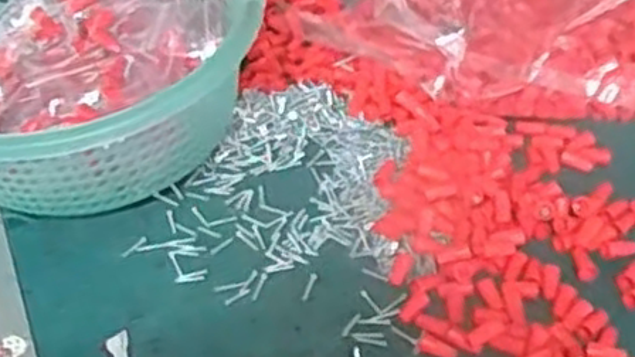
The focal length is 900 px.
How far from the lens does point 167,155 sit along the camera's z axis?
0.601 m

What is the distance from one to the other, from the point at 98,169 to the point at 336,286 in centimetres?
17.2

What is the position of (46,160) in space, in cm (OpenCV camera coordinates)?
(-16.9, -1.1, 55.2)

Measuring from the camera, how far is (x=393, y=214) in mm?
613

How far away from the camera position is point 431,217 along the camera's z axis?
1.990ft

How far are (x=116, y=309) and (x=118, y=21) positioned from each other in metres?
0.243

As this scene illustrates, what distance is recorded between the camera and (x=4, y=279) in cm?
59.1

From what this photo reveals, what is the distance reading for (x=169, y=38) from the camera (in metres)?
0.682

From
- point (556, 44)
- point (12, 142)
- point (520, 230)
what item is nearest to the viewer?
point (12, 142)

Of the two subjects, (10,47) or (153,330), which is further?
(10,47)

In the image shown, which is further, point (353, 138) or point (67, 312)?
point (353, 138)

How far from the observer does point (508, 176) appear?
2.054ft

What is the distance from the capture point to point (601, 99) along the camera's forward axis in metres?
0.677

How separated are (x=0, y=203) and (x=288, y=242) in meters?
0.205

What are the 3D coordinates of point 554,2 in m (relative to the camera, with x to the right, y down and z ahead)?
(0.195, -0.145, 0.757)

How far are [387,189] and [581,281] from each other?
0.143 meters

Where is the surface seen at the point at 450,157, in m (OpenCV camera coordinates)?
(0.093, -0.014, 0.642)

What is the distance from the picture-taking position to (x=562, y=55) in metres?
0.669

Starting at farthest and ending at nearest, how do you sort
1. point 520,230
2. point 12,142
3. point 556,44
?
point 556,44 > point 520,230 > point 12,142

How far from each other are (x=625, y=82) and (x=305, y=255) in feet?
0.912

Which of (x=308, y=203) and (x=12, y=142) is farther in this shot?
(x=308, y=203)

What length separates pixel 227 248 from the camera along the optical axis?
0.609m

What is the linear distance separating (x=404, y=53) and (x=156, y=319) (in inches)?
11.37
